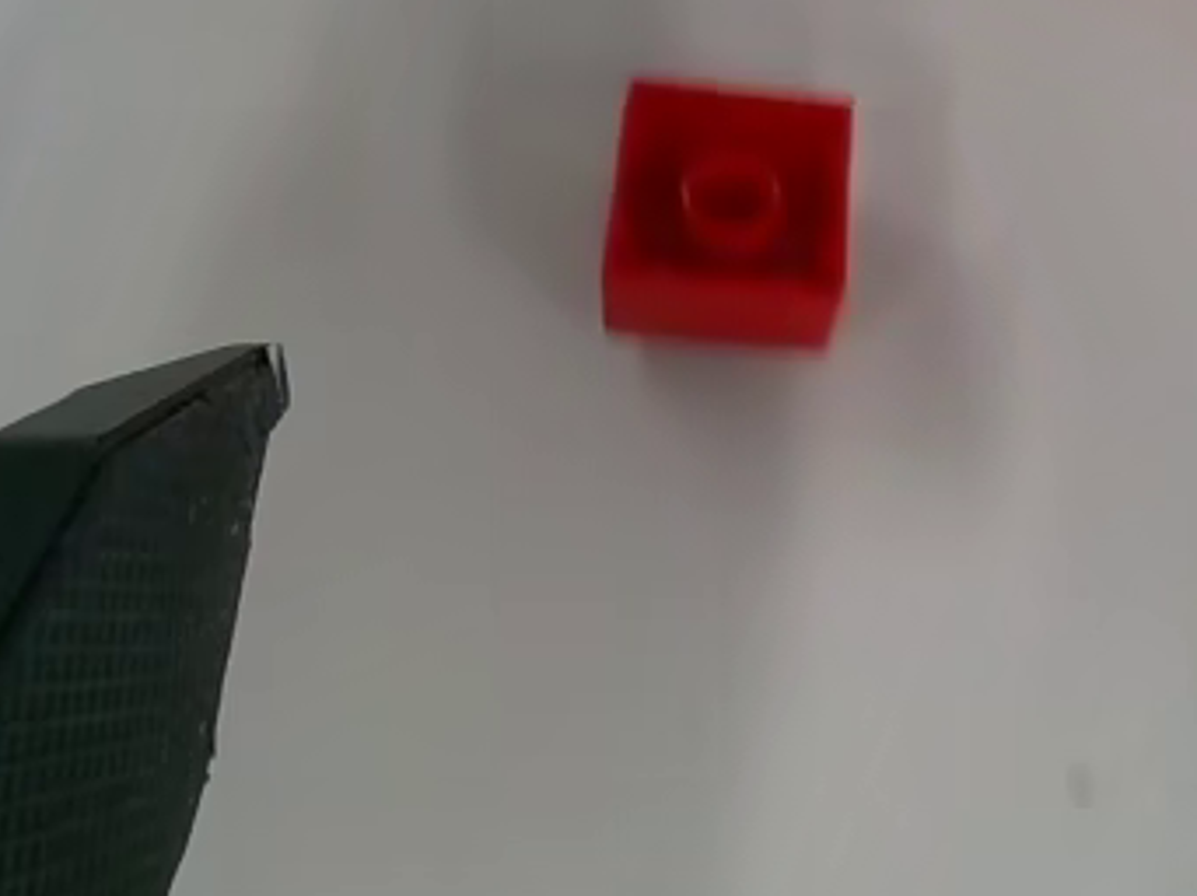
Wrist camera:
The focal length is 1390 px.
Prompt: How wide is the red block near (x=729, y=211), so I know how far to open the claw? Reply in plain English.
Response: For the red block near (x=729, y=211), the width is 3.2 cm.

